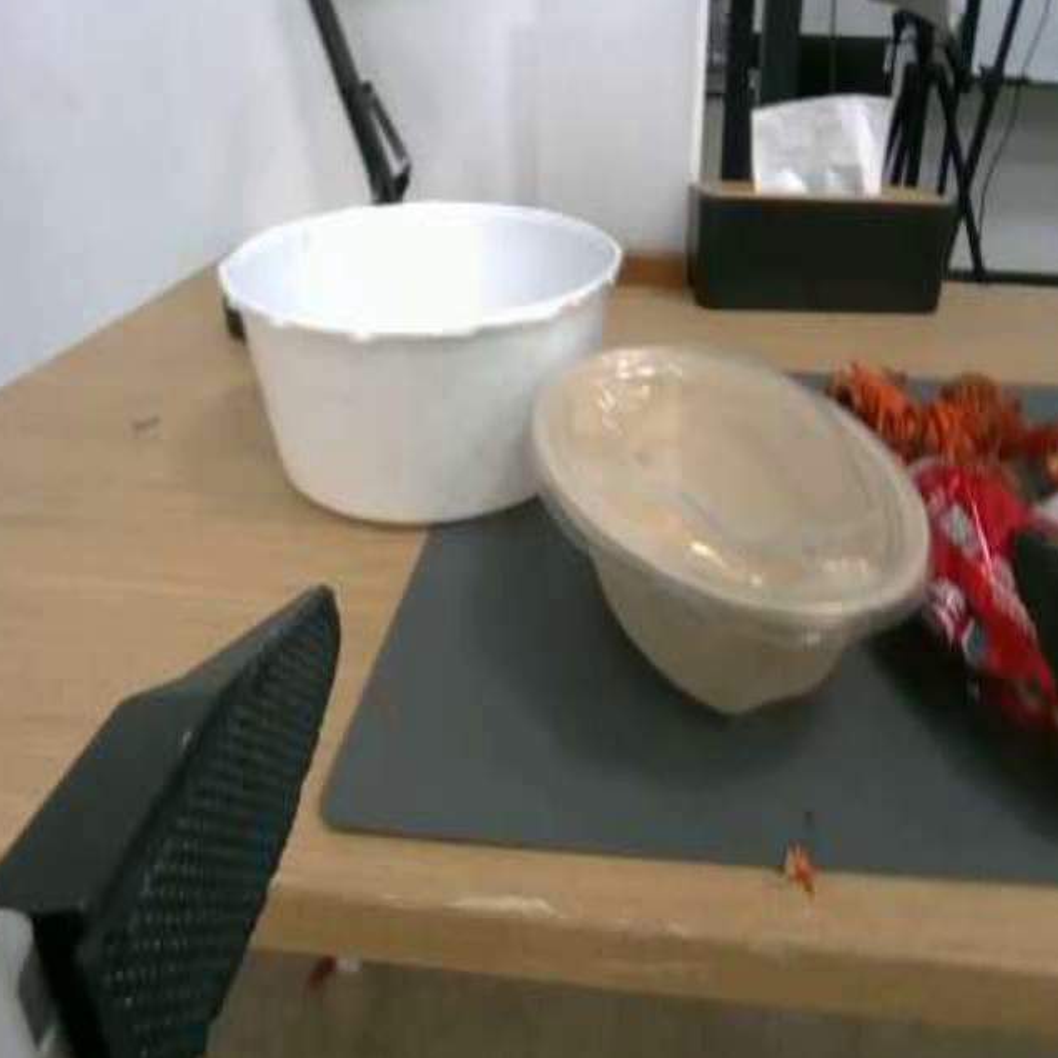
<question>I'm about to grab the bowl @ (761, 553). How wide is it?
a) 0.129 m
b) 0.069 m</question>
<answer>a) 0.129 m</answer>
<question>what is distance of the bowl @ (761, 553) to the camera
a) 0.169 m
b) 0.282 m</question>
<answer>b) 0.282 m</answer>
